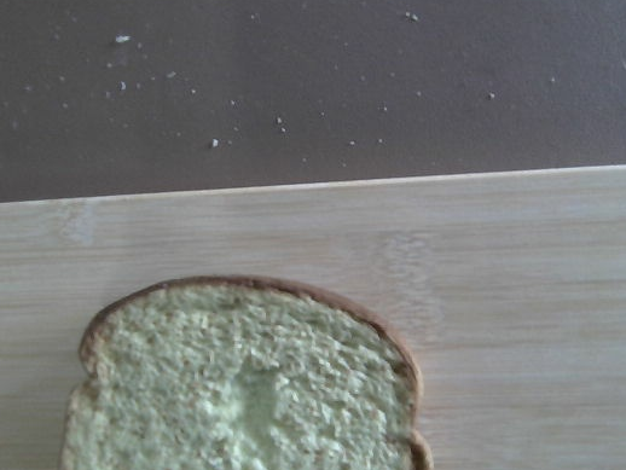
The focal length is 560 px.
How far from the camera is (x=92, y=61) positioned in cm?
21.0

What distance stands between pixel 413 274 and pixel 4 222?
139 mm

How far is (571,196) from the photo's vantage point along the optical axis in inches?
6.73

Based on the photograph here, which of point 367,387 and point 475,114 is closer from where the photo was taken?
point 367,387

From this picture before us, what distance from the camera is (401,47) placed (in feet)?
0.64

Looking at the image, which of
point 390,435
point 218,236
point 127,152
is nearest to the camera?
point 390,435

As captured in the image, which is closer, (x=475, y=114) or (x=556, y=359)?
(x=556, y=359)

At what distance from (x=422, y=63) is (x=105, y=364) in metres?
0.14

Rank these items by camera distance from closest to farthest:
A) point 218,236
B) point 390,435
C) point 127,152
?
point 390,435, point 218,236, point 127,152

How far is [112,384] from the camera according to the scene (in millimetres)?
168

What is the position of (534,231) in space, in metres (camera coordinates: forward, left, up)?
(0.172, -0.069, 0.001)

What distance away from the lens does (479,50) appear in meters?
0.19

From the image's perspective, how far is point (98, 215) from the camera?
19.0 cm

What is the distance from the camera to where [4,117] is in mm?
214

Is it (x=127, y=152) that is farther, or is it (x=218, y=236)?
(x=127, y=152)

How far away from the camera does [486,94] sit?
0.19 metres

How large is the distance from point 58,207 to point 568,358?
0.567ft

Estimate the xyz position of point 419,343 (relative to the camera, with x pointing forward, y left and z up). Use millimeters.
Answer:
(175, -34, -34)

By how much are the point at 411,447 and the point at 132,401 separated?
8.3 cm

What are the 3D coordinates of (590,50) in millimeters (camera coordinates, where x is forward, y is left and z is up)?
(188, -94, 63)

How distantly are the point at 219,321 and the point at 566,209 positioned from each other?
11.1 cm

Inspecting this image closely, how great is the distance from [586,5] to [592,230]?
0.258ft

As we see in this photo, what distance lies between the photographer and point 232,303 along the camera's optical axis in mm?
164
